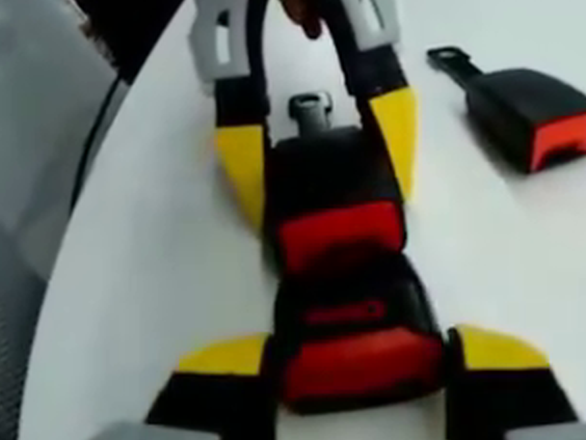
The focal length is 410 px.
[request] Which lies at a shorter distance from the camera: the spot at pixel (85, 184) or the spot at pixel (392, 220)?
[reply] The spot at pixel (392, 220) is nearer the lens.
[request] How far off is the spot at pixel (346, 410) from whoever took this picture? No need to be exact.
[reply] 115 millimetres, roughly.
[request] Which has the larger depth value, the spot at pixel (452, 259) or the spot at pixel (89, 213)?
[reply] Looks like the spot at pixel (89, 213).
